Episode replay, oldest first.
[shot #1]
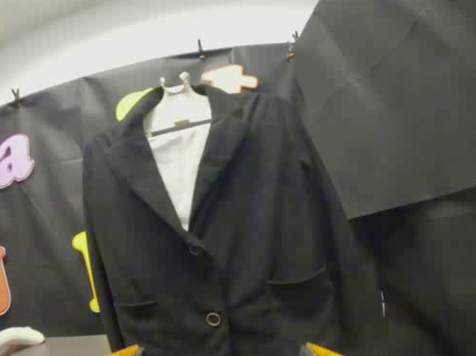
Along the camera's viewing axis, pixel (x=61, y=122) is 1.006 m out.
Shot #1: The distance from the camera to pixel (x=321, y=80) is 0.914 m.
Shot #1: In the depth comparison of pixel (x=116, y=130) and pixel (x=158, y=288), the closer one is pixel (x=158, y=288).
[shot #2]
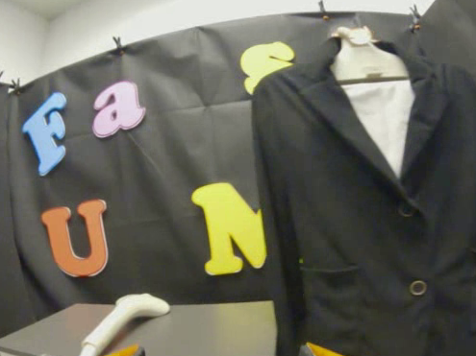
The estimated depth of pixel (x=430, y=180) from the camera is 0.384 m.
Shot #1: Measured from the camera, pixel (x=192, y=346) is 0.400 m away.
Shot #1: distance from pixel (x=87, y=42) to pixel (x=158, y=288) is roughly 1.343 m
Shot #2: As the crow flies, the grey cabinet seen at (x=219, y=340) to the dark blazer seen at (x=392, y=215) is 0.340 m.
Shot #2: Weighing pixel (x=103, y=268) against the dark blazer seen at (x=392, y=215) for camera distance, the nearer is the dark blazer seen at (x=392, y=215).
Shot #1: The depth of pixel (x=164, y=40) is 1.197 m.
